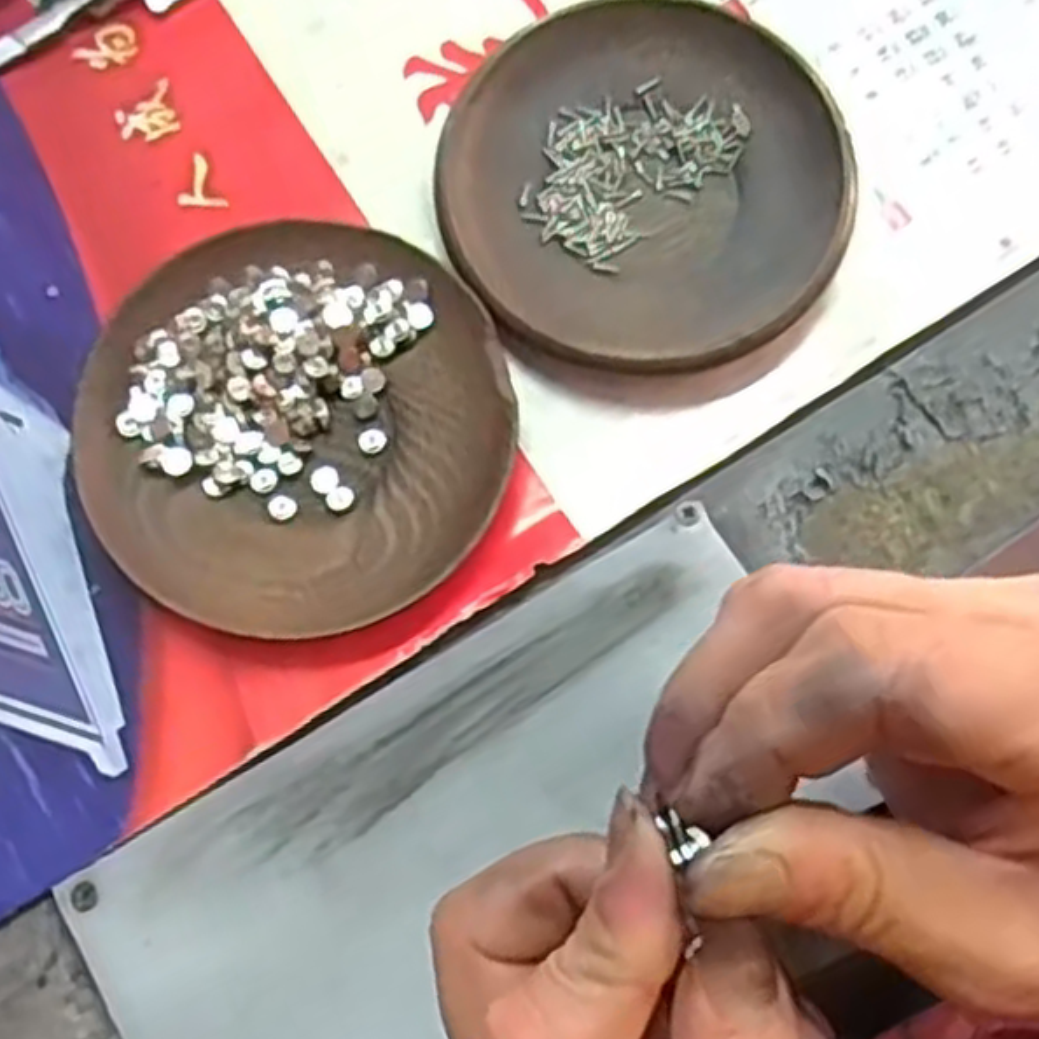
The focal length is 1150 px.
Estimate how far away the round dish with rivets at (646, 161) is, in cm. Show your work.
Endpoints: (433, 182), (859, 182)
Real size ≈ 12.2 cm
Size in the image = 859 − 433 = 426 px
Depth = focal length × real size ÷ size in the image = 1150 × 12.2 ÷ 426 = 32.9 cm
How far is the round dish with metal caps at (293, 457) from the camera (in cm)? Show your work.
Endpoints: (71, 423), (519, 423)
Real size ≈ 12.4 cm
Size in the image = 519 − 71 = 448 px
Depth = focal length × real size ÷ size in the image = 1150 × 12.4 ÷ 448 = 31.8 cm
